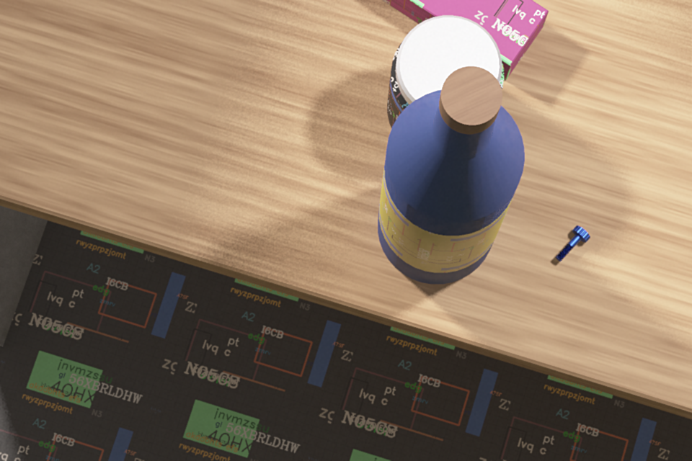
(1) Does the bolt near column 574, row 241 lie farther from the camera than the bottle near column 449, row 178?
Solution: Yes.
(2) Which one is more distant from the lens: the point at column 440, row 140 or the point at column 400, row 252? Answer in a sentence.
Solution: Of the point at column 440, row 140 and the point at column 400, row 252, the one sitting further away is the point at column 400, row 252.
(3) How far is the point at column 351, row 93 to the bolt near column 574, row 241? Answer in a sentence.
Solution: In the real scene, the point at column 351, row 93 and the bolt near column 574, row 241 are separated by 17.5 cm, point to point.
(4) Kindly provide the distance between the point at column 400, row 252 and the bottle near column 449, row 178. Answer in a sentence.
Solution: In the real scene, the point at column 400, row 252 and the bottle near column 449, row 178 are separated by 16.7 cm, point to point.
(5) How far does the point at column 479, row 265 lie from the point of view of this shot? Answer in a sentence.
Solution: The distance from the camera to the point at column 479, row 265 is 117.7 cm.
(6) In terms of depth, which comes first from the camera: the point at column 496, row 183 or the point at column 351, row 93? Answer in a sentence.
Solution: Of the point at column 496, row 183 and the point at column 351, row 93, nearest the camera position is the point at column 496, row 183.
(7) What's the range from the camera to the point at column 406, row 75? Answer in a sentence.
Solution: Along the camera's viewing axis, the point at column 406, row 75 is 110.1 cm out.
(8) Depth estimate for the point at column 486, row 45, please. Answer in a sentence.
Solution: The camera is separated from the point at column 486, row 45 by 110.6 cm.
